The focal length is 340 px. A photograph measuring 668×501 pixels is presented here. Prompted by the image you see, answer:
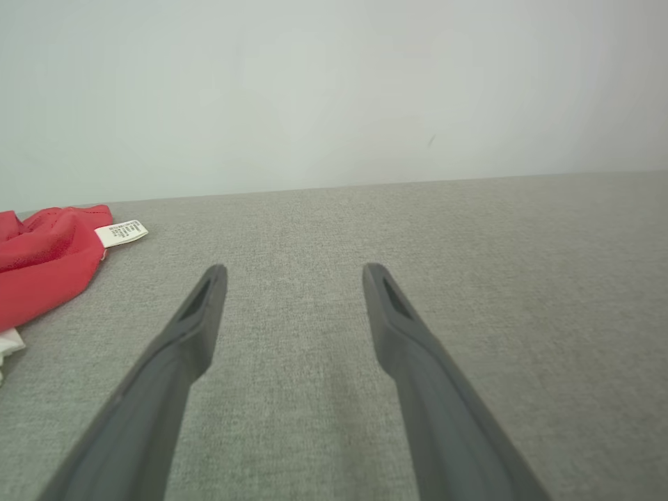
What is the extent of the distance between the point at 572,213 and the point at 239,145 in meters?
0.391

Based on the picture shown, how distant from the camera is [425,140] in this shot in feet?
1.723

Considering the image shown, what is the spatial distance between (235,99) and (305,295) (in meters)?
0.358

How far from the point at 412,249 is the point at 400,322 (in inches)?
6.13

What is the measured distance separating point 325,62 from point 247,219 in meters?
0.280

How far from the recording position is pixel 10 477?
0.351ft

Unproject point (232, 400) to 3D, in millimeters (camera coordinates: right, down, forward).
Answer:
(-44, 65, 139)

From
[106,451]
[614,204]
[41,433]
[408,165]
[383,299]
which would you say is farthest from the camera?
[408,165]

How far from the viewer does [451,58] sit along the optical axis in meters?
0.475

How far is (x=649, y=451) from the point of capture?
134 mm

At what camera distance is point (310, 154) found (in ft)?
1.647

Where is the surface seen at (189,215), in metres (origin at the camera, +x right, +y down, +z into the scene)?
(-0.128, -0.031, 0.289)

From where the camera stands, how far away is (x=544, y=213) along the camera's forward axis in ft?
0.980

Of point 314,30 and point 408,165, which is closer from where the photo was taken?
point 314,30

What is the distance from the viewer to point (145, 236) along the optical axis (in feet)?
0.832

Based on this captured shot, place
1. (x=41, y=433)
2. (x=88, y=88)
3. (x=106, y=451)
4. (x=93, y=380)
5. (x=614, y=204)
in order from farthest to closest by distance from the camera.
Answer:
(x=88, y=88) → (x=614, y=204) → (x=93, y=380) → (x=41, y=433) → (x=106, y=451)

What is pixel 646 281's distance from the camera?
221mm

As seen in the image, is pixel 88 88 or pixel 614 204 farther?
pixel 88 88

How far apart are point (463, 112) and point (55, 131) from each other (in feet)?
1.868

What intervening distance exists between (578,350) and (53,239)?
1.017 feet

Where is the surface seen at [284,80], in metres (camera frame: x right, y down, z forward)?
(-0.065, -0.222, 0.446)

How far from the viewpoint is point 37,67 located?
38.0 cm

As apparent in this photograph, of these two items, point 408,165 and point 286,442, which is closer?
point 286,442
